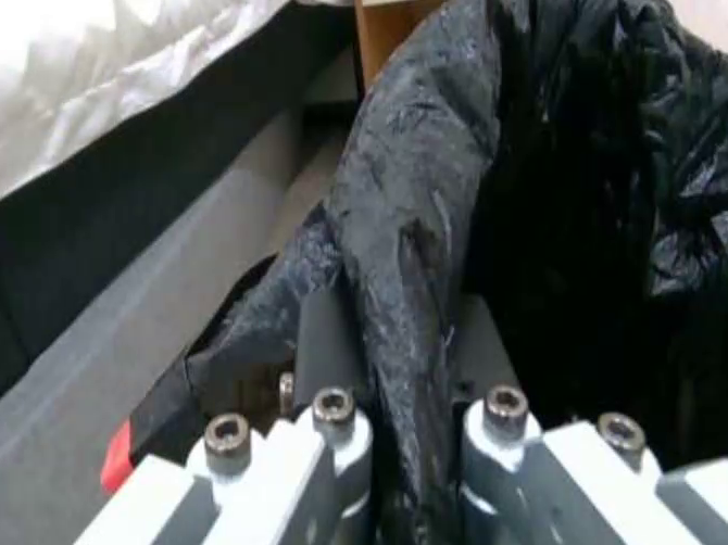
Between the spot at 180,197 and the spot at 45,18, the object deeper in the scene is the spot at 180,197.
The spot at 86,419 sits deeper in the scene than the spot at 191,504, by 40.1 cm.
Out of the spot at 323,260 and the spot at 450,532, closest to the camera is the spot at 450,532.
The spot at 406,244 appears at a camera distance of 10.7 cm.
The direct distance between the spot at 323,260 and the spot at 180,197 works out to 55.7 cm.
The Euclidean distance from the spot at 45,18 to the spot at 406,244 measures 42.7 cm.
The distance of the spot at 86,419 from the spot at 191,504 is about 47.0 cm.
